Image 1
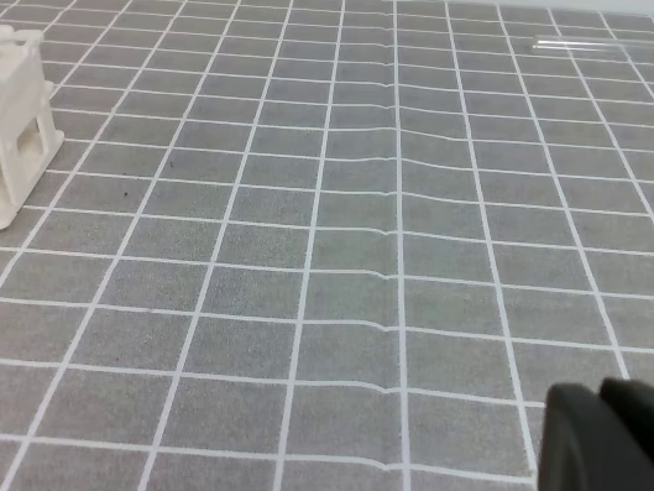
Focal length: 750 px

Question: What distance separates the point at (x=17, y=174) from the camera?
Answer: 39.2cm

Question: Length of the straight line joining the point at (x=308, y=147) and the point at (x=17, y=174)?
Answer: 17.2cm

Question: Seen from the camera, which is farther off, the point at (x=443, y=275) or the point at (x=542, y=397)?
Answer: the point at (x=443, y=275)

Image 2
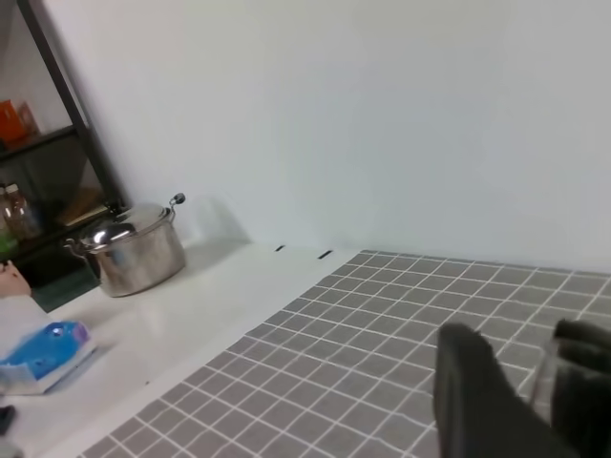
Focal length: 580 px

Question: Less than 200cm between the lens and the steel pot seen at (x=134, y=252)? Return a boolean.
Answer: true

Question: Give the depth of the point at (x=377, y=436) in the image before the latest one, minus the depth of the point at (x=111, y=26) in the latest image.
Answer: -104.5cm

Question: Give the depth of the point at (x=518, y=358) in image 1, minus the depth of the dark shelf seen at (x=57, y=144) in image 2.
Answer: -150.8cm

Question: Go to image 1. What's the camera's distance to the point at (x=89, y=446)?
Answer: 27.6cm

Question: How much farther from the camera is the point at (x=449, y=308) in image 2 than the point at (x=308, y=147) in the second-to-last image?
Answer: 28.5cm

